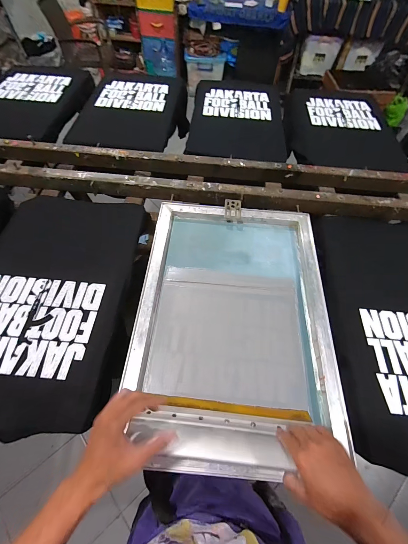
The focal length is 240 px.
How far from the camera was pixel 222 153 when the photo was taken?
982mm

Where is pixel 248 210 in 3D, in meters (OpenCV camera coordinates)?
(0.139, -0.191, 0.758)

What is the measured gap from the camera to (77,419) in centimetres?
50.4

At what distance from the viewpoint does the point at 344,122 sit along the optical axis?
1084mm

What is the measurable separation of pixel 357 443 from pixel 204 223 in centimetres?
64.7

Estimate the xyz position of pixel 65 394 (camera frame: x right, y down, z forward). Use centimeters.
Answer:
(-29.7, 26.2, 52.3)

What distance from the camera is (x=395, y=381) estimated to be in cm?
54.9

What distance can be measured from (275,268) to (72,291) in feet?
1.82

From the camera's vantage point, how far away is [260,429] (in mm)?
457

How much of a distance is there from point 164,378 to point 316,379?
1.116 feet

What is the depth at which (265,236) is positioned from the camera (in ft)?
2.49

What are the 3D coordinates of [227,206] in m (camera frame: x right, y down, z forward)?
(0.076, -0.211, 0.780)

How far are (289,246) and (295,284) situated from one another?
0.13 metres

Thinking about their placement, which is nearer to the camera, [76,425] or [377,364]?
[76,425]

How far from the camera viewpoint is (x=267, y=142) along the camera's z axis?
39.09 inches

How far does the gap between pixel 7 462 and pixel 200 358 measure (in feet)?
4.27

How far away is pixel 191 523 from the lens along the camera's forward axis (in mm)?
341

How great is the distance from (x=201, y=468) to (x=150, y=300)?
357 mm

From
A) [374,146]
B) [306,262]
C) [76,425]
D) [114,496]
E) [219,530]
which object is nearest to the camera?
[219,530]

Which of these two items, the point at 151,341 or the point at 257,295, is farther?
the point at 257,295

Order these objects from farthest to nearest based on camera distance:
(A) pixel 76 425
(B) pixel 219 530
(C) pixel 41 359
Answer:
(C) pixel 41 359 → (A) pixel 76 425 → (B) pixel 219 530

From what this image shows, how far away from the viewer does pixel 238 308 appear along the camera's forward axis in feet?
2.06

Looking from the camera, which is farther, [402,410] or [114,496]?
[114,496]
